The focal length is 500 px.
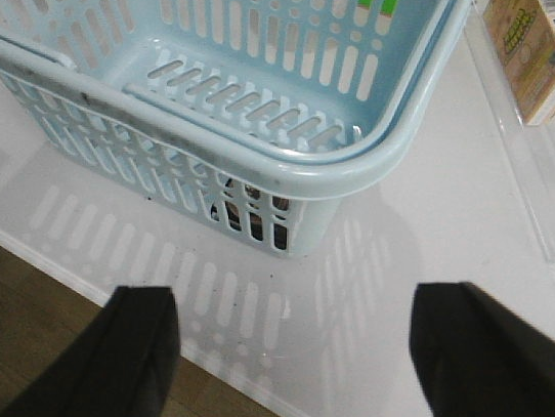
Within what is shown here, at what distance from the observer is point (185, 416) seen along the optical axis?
107.1 centimetres

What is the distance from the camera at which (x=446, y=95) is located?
1.668 feet

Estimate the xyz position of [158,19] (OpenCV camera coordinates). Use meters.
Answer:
(-0.119, -0.188, 0.499)

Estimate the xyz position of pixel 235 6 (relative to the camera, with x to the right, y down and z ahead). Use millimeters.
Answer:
(-39, -186, 459)

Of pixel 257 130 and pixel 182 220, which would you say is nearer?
pixel 182 220

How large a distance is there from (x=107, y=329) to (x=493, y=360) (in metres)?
0.069

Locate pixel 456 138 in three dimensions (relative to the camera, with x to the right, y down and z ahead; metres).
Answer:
(0.172, -0.067, 0.482)

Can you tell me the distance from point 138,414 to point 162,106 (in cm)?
19.0

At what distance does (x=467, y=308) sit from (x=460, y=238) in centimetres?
35.0

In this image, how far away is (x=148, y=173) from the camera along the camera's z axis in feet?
1.225

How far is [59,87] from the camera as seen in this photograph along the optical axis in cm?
26.4

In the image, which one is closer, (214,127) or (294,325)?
(214,127)

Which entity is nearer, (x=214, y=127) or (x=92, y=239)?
(x=214, y=127)

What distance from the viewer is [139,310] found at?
102 millimetres

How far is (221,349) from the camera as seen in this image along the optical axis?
1.246 feet

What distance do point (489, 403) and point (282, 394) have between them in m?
0.306

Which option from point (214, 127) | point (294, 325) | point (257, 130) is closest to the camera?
point (214, 127)

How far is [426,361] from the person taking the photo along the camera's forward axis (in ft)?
0.340

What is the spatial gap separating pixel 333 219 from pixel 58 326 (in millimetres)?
1017

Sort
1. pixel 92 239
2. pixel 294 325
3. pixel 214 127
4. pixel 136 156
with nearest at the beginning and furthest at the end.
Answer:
pixel 214 127, pixel 136 156, pixel 294 325, pixel 92 239

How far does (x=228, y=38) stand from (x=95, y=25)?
0.395 ft

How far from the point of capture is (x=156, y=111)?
0.812 ft

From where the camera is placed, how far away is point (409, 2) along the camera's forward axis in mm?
362
